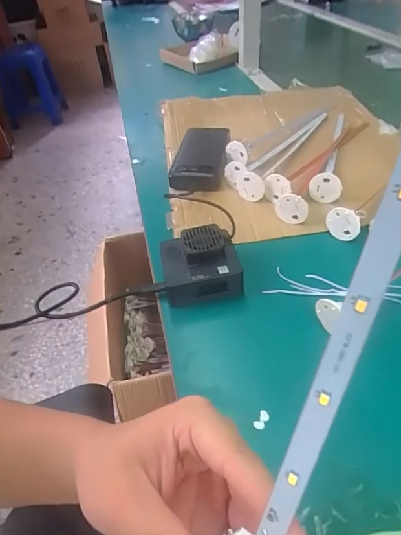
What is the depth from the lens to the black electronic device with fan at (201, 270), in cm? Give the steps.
Opposite edges: (163, 272), (240, 261)
Actual span parallel to the image plane ≈ 8.0 cm
Span in the image = √((240 − 163)² + (272 − 261)²) = 78 px
Focal length ≈ 370 px
Distance from the camera = focal length × actual span ÷ span in the image = 370 × 8.0 ÷ 78 = 37.9 cm
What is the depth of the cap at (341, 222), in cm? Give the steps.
Opposite edges: (325, 224), (360, 224)
Actual span parallel to the image plane ≈ 3.9 cm
Span in the image = 360 − 325 = 35 px
Distance from the camera = focal length × actual span ÷ span in the image = 370 × 3.9 ÷ 35 = 41.2 cm
